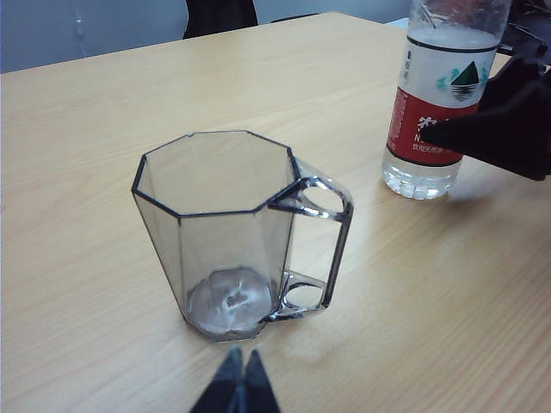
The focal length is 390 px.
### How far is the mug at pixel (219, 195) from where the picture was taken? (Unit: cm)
Depth: 23.8 cm.

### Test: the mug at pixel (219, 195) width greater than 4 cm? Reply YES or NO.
YES.

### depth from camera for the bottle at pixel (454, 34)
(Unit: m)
Depth: 0.252 m.

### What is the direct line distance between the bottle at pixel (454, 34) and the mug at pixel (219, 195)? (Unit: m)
Looks like 0.181 m.

